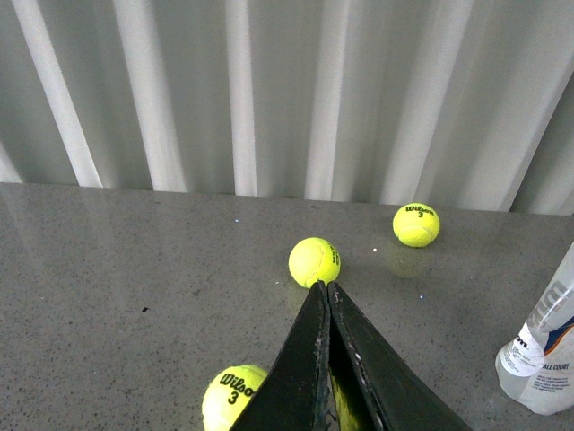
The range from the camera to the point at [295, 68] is 21.7 in.
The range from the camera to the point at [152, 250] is 20.7 in.
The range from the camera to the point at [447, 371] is 15.2 in.
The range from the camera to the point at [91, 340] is 15.5 in.
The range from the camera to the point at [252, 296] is 18.1 in.
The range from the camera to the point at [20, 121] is 24.5 in.
